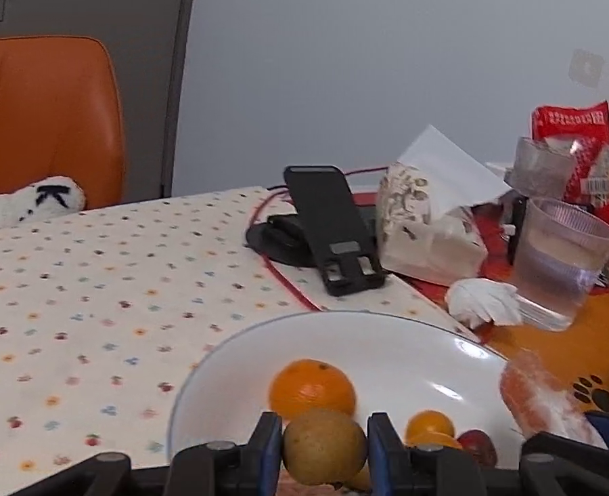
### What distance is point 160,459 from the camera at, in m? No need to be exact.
0.22 metres

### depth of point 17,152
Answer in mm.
646 millimetres

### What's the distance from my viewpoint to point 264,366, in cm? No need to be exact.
26 centimetres

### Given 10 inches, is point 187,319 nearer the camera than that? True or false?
False

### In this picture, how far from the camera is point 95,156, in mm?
617 millimetres

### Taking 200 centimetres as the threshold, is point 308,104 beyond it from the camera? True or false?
False

